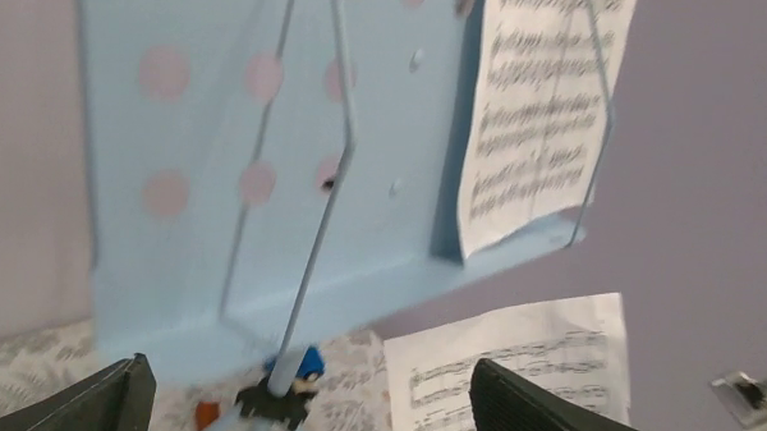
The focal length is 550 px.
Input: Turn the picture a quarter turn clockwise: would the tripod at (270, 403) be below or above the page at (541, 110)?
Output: above
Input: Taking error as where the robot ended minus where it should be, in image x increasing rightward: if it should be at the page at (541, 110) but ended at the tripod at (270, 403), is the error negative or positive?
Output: negative
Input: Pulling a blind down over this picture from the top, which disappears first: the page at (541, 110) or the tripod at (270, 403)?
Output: the page
